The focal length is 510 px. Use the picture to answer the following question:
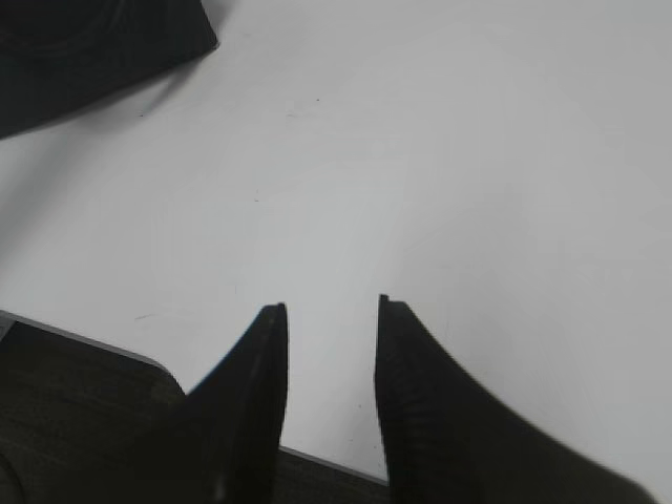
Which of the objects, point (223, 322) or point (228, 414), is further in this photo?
point (223, 322)

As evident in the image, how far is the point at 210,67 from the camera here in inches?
19.92

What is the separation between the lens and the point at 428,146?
1.472 feet

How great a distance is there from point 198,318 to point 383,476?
0.16m

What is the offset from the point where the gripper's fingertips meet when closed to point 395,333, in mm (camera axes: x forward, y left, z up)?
(-20, -12, 6)

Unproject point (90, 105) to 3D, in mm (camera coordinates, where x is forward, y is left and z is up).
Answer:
(474, 226, 117)

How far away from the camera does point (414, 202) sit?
41.3 cm

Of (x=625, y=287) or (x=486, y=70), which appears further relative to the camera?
(x=486, y=70)

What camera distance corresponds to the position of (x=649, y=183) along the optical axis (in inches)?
16.74

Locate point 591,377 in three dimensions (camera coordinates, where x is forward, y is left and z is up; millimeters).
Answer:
(333, -162, -93)

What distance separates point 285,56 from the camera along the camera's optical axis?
1.697ft

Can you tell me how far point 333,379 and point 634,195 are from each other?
28.5 centimetres

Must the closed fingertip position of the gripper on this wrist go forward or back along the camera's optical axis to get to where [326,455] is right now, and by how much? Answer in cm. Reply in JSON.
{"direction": "forward", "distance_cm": 18.5}

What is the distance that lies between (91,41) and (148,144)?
9.0 centimetres

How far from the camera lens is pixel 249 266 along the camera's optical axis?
379 millimetres

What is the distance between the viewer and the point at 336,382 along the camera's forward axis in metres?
0.33

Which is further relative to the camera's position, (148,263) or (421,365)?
(148,263)

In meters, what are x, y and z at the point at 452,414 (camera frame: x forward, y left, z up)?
(0.075, -0.016, -0.026)

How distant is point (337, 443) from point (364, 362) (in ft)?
0.17

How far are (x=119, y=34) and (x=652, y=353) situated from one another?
18.39 inches

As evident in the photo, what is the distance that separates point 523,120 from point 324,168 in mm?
187

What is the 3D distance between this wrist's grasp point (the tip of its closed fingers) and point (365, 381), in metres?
0.22

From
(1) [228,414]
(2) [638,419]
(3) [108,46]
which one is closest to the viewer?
(1) [228,414]

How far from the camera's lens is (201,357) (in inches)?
13.36

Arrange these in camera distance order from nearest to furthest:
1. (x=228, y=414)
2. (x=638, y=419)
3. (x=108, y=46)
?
(x=228, y=414)
(x=638, y=419)
(x=108, y=46)

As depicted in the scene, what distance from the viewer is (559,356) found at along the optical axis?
0.34 metres

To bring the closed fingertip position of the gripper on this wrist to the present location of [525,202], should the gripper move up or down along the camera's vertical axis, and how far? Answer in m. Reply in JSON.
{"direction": "up", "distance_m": 0.050}
